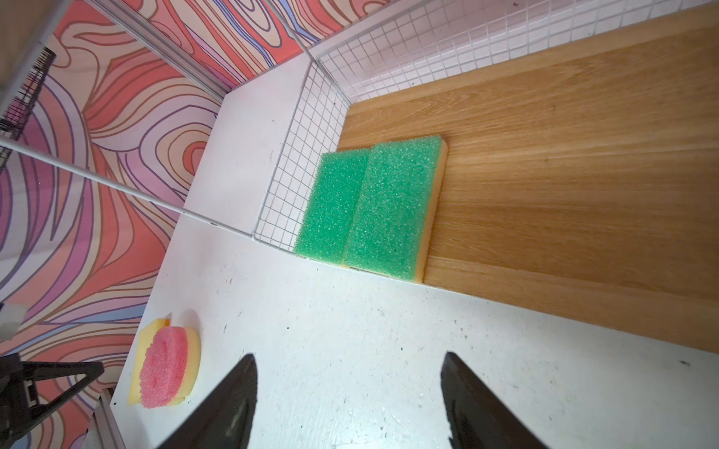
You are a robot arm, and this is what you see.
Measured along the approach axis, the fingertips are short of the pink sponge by seven inches.
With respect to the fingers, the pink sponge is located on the left.
